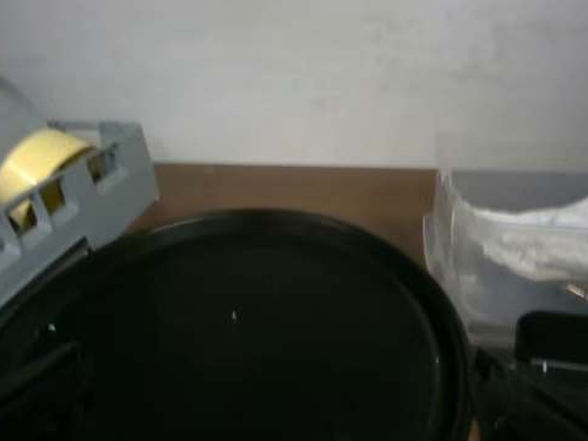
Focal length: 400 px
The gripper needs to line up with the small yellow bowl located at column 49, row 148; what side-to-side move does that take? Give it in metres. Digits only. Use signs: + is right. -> -0.234
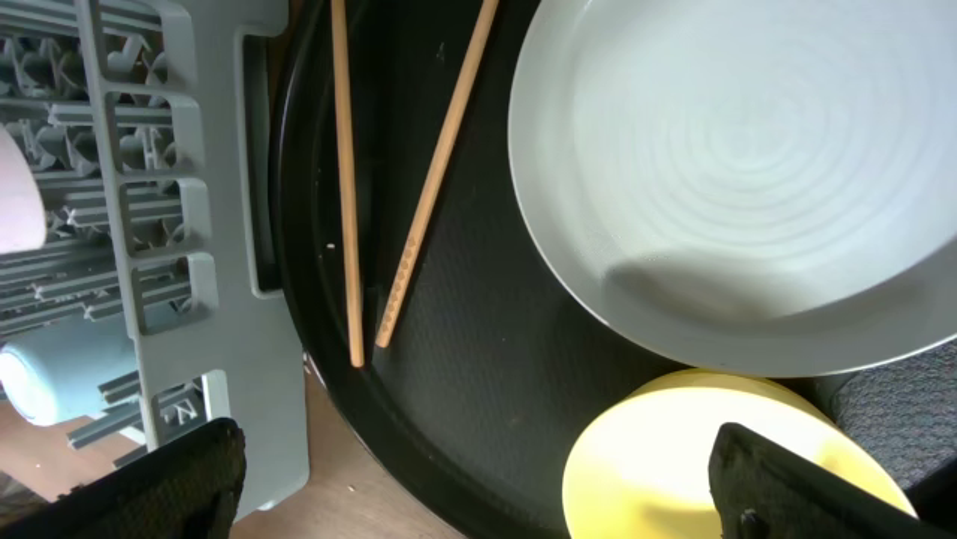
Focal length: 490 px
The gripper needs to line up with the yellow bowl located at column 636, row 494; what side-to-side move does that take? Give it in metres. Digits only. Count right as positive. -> 0.077
